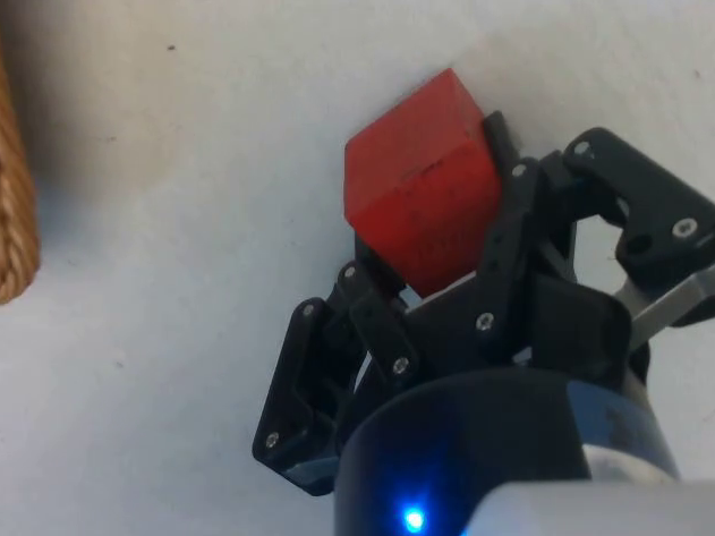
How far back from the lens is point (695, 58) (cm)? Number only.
25.8

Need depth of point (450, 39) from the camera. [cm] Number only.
25.4

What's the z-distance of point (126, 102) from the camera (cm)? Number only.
27.0

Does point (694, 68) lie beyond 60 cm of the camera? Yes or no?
no

